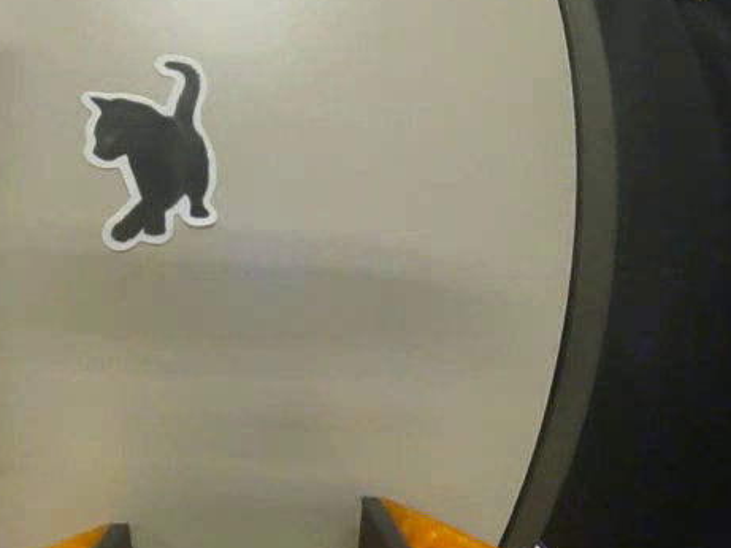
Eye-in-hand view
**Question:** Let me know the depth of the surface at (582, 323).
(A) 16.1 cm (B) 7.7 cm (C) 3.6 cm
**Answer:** (A) 16.1 cm

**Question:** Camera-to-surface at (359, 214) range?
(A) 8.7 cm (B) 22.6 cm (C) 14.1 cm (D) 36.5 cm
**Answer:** (C) 14.1 cm

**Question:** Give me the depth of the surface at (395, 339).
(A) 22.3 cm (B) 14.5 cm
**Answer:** (B) 14.5 cm

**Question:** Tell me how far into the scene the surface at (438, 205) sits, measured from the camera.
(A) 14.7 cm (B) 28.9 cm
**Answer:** (A) 14.7 cm

